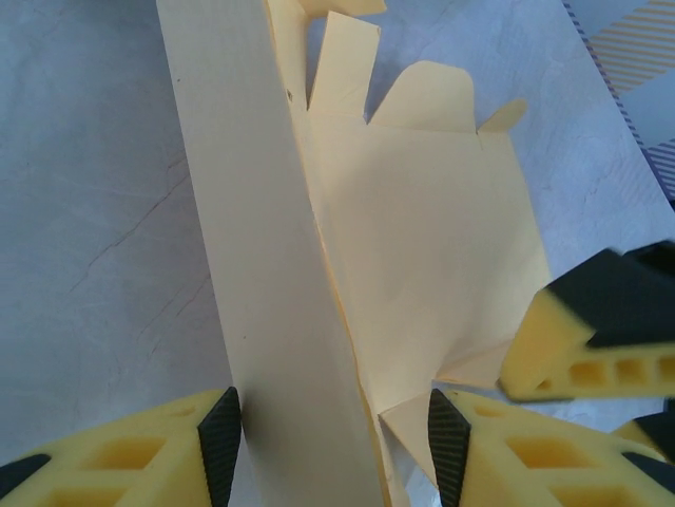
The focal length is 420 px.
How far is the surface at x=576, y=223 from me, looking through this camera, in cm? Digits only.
35.5
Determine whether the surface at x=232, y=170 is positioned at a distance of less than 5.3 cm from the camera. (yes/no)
No.
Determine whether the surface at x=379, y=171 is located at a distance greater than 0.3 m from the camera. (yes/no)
No.
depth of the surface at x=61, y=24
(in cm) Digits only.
14.6
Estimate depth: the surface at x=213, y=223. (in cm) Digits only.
11.0
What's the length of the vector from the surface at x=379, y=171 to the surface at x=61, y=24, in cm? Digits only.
14.8
